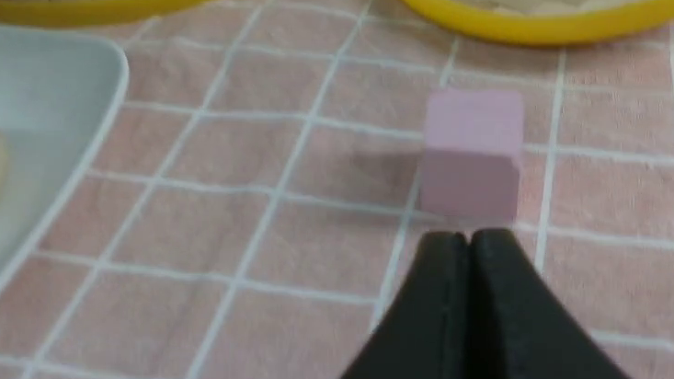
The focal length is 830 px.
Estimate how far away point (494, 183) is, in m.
0.282
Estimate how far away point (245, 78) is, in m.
0.362
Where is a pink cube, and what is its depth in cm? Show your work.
Position in the image: (474, 132)
Edge pixels: (467, 216), (476, 91)
Size in pixels = sqrt((476 - 467)^2 + (216 - 91)^2) = 125 px
Actual size ≈ 4.4 cm
Distance from the camera = focal length * actual size / size in pixels = 830 * 4.4 / 125 = 29.2 cm
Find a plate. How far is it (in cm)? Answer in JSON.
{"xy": [36, 78], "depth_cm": 34.3}
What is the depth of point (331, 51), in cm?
37.6
